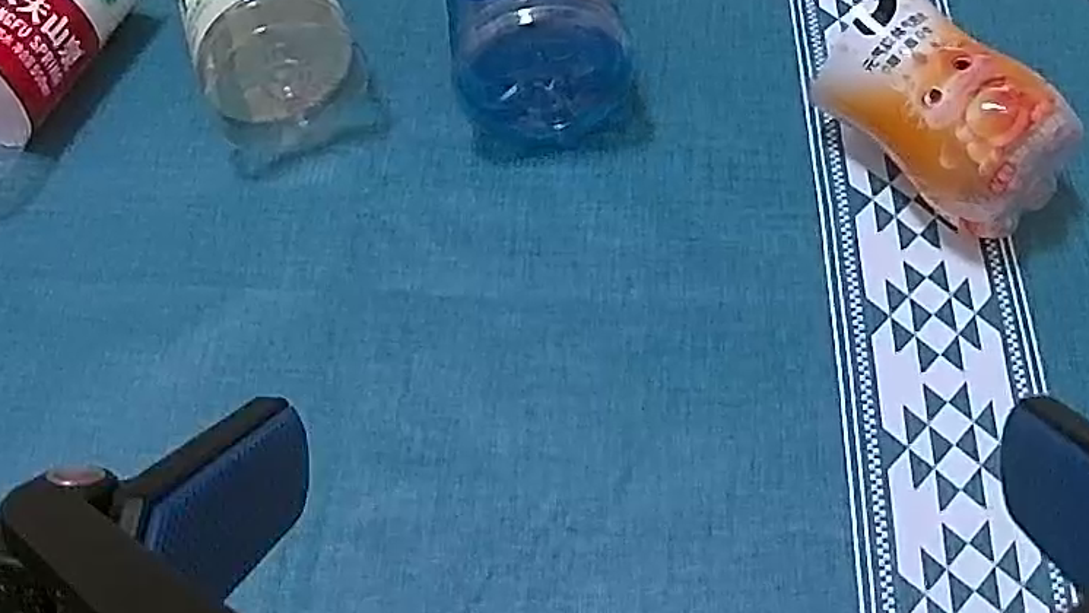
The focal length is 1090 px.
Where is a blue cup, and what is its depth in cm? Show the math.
Position in the image: (542, 13)
Edges: (449, 34), (617, 1)
Apparent size = sqrt((617 - 449)^2 + (34 - 1)^2) = 171 px
Real size ≈ 4.8 cm
Distance = focal length * real size / apparent size = 1090 * 4.8 / 171 = 30.6 cm
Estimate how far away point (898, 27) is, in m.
0.284
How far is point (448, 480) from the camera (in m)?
0.260
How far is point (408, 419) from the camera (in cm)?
27.3
